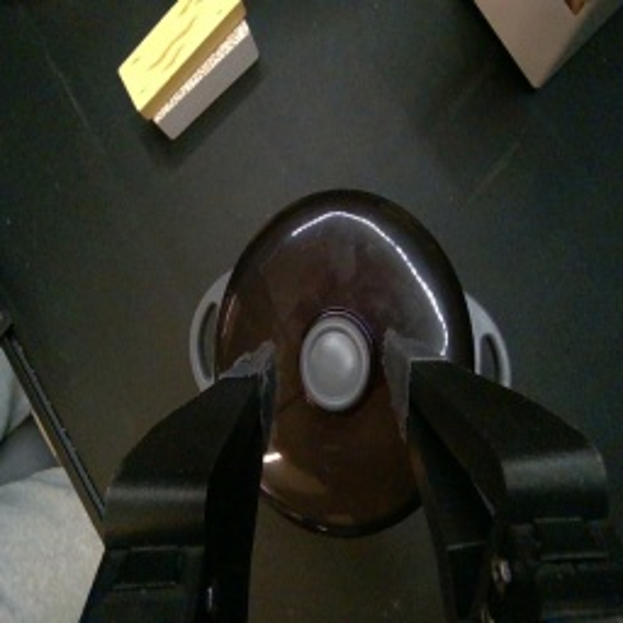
[request] How far does the camera sit from the cream block @ x=195, y=62 in m?
[reply] 0.220
[request] How much distance separates the camera from the spot at x=339, y=573 in m?
[reply] 0.227
[request] Depth of the spot at x=139, y=264 minus depth of the spot at x=602, y=208 in m?
[reply] 0.040
[request] depth from camera for the spot at x=346, y=27
(Unit: m)
[reply] 0.237
[request] How much distance separates the camera from the spot at x=135, y=332 in m?
[reply] 0.247
[request] Of the spot at x=174, y=188 and the spot at x=509, y=341, which sits deeper in the scene?
[reply] spot at x=174, y=188
